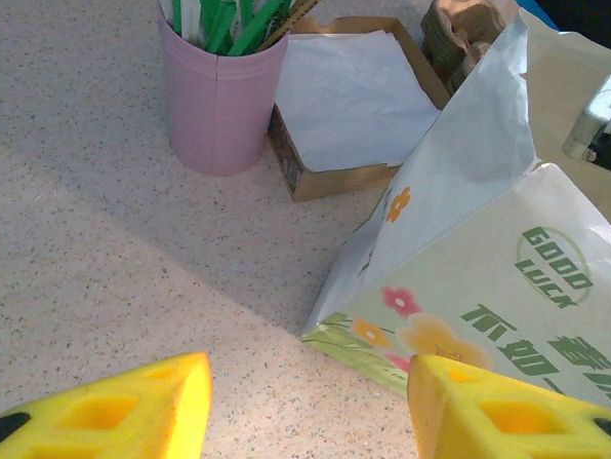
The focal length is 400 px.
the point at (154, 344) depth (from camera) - 33.4 cm
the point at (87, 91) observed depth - 43.0 cm
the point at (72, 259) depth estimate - 34.9 cm
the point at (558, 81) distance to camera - 21.1 cm
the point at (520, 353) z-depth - 18.6 cm
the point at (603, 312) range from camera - 14.7 cm
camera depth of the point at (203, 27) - 27.2 cm
